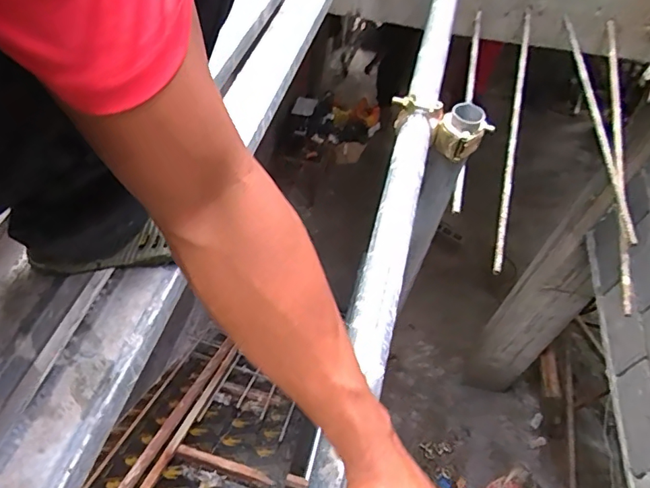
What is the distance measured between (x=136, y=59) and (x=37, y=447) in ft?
1.262

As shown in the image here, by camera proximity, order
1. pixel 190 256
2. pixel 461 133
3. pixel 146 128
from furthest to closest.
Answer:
1. pixel 461 133
2. pixel 190 256
3. pixel 146 128

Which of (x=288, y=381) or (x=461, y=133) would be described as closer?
(x=288, y=381)

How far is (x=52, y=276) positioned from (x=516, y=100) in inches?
67.10

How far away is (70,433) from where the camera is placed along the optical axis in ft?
1.424

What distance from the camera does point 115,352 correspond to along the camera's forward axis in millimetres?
491

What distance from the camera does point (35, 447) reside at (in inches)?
16.55

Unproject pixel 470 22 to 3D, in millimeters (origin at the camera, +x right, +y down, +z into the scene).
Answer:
(686, -1056, 2503)

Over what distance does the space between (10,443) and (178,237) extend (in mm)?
304

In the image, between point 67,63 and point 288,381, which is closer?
point 67,63

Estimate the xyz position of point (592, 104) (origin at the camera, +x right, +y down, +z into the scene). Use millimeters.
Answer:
(996, -516, 1984)

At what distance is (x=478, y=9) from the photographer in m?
2.565

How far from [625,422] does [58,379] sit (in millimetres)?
2604

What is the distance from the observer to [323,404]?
1.089ft

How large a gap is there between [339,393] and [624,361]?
8.617 ft

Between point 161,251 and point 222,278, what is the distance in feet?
0.956

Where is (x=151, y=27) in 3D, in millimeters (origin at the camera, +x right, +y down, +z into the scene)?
(-79, -97, 220)

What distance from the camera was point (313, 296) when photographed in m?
0.312

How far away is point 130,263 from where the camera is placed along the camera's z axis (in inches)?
21.84

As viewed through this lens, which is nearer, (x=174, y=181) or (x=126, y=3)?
(x=126, y=3)

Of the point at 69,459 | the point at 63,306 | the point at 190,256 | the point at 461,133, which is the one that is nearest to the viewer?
the point at 190,256

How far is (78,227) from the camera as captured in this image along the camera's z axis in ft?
1.411

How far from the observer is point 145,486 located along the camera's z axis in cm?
248.9
